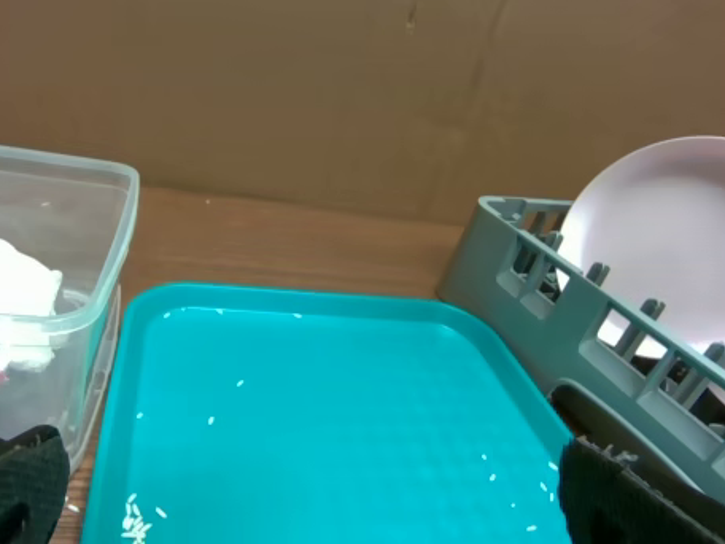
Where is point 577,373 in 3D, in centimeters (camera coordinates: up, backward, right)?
(-7.5, -39.5, 15.8)

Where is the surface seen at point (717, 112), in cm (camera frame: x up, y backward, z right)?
(21.0, -71.6, 46.5)

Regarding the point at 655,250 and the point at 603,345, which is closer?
the point at 603,345

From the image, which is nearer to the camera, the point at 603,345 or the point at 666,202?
the point at 603,345

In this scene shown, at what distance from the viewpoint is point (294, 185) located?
24.12 inches

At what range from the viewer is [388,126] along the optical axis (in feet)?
1.988

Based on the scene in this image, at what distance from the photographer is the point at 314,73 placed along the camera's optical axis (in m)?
0.554

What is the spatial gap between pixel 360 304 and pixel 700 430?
24.6 centimetres

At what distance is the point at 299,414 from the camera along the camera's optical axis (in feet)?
1.079

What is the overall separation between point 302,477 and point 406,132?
44.0 cm

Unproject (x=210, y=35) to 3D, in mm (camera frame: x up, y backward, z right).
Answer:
(239, -509, -154)

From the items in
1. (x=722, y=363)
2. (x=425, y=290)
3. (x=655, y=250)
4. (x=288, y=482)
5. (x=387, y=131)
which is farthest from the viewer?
(x=387, y=131)

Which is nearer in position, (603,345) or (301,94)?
(603,345)

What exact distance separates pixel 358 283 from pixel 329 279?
28 mm

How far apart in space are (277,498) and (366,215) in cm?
42.5

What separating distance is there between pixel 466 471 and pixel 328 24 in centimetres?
44.3

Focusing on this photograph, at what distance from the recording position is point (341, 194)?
63.4 centimetres

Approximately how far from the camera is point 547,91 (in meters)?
0.637

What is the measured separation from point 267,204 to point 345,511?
1.306 ft

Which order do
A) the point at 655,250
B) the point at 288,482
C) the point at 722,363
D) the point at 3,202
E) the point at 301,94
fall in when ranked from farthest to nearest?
the point at 301,94
the point at 655,250
the point at 722,363
the point at 3,202
the point at 288,482

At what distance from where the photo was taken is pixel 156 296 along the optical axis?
1.226ft

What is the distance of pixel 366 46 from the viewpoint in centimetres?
55.4

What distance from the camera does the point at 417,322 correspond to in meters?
0.462
